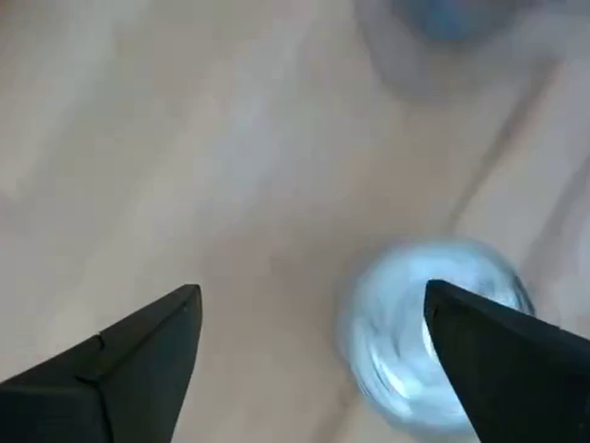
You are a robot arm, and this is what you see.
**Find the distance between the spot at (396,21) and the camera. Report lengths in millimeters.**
215

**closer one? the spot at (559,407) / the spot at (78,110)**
spot at (559,407)

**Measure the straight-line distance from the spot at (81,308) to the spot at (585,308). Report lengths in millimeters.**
273

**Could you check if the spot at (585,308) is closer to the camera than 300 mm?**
yes

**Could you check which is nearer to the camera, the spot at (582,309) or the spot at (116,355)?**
spot at (116,355)

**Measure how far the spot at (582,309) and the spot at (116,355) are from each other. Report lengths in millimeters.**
256

